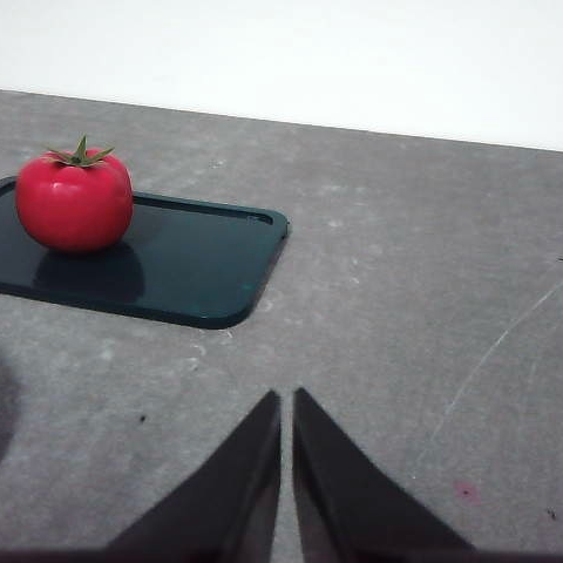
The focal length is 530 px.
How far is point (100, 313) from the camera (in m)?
0.339
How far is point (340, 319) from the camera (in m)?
0.346
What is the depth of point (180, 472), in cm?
24.3
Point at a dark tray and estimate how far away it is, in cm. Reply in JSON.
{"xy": [192, 263], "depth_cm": 38.8}
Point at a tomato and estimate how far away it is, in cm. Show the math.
Pixel: (75, 199)
Endpoints: (21, 221), (129, 178)
Size in pixels = √((129 - 21)² + (221 - 178)²) = 116 px
Actual size ≈ 7.8 cm
Depth = focal length × actual size / size in pixels = 530 × 7.8 / 116 = 35.6 cm
